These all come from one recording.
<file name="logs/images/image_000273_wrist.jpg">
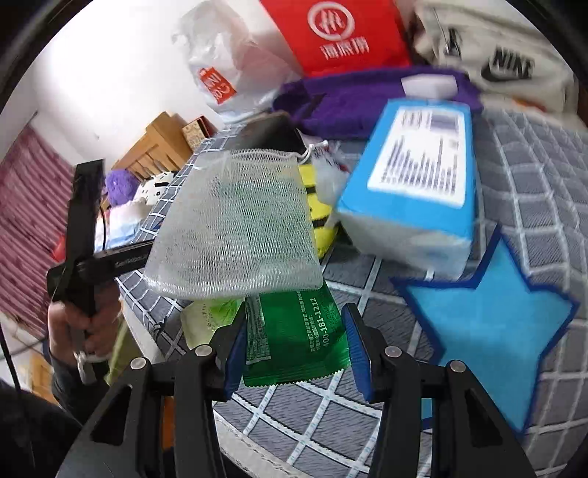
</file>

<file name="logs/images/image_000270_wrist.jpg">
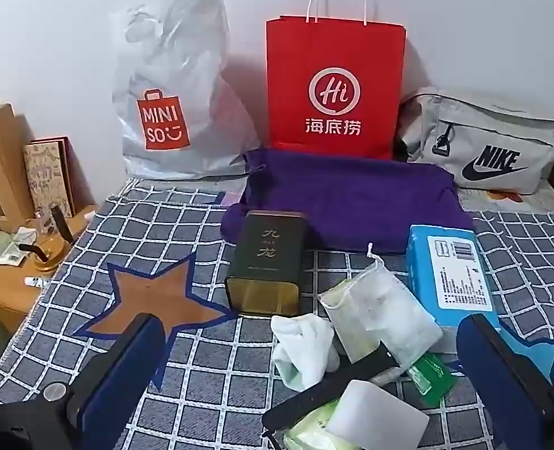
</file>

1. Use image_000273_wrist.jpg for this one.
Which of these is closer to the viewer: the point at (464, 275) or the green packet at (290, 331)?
the green packet at (290, 331)
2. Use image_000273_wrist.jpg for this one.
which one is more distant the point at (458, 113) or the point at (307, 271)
the point at (458, 113)
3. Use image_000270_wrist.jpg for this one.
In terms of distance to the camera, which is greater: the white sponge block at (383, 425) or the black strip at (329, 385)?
the black strip
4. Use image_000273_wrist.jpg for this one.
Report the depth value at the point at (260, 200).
11.6 centimeters
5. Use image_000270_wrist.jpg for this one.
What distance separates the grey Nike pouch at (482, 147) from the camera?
54.0 centimeters
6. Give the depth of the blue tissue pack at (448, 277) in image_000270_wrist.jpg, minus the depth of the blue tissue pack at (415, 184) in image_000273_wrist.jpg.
22.5 centimeters
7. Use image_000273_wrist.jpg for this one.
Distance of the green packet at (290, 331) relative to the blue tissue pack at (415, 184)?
11.1 centimeters
